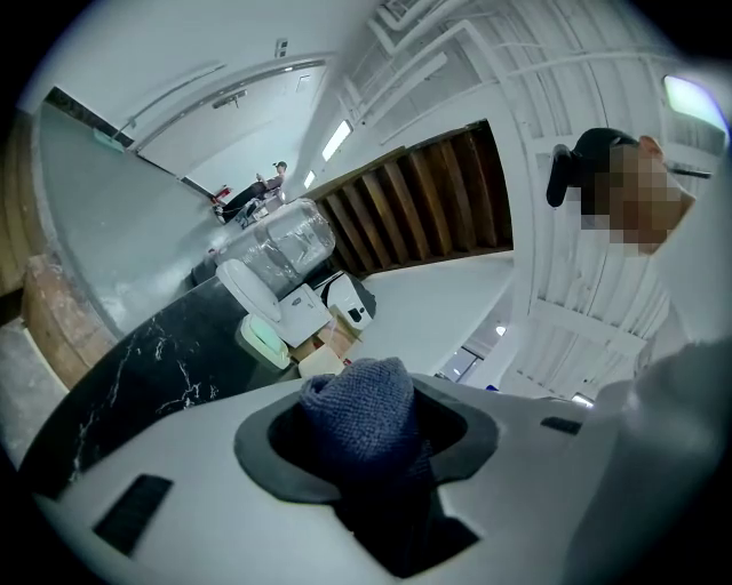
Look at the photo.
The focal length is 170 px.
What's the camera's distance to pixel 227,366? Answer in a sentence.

Looking through the camera, pixel 227,366 is about 19 cm away.

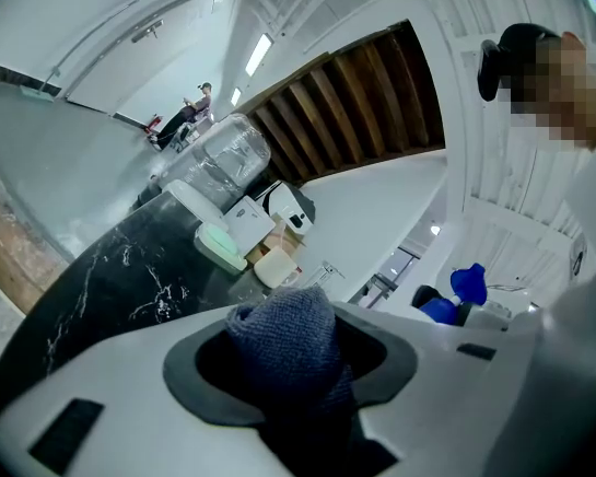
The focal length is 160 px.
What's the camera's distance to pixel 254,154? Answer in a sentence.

Looking through the camera, pixel 254,154 is about 119 cm away.

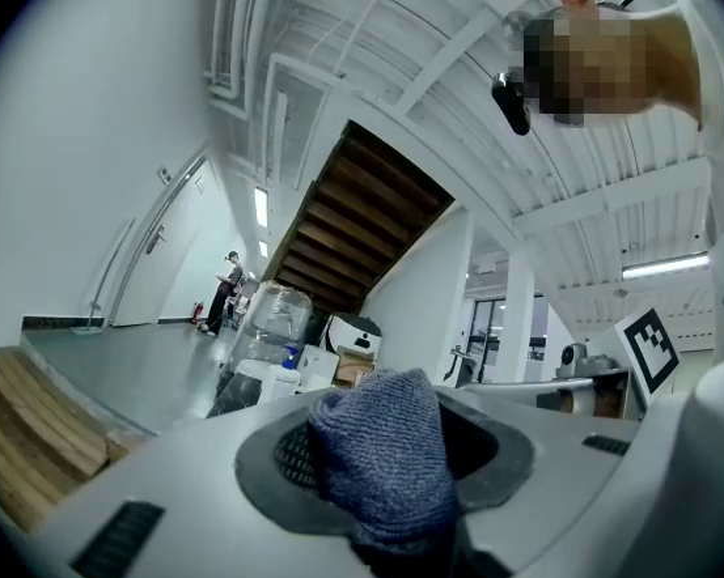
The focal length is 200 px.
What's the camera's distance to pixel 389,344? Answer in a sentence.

Looking through the camera, pixel 389,344 is about 196 cm away.

